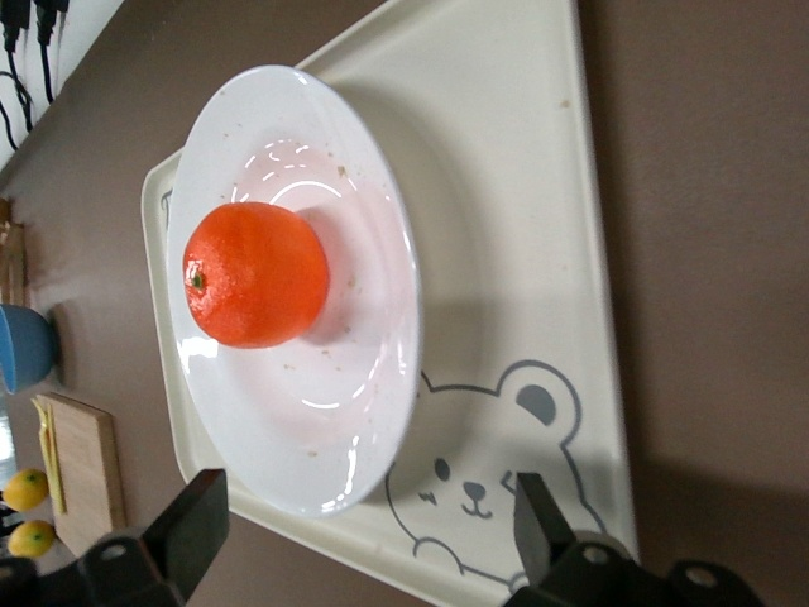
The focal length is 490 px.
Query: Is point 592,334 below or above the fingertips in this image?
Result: Point 592,334 appears above the fingertips in the image.
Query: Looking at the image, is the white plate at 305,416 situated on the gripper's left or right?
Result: left
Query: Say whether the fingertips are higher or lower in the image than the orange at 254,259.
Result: In the image, the fingertips appear lower than the orange at 254,259.
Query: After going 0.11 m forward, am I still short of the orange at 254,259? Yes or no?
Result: No.
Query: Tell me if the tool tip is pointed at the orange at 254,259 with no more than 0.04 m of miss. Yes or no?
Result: No.
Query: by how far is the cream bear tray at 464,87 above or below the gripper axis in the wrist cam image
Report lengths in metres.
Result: Jog 0.142 m up.
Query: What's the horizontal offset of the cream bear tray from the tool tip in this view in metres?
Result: It comes to 0.034 m right.
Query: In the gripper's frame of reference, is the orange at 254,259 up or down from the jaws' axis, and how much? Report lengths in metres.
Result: It's 0.074 m up in the gripper's frame.
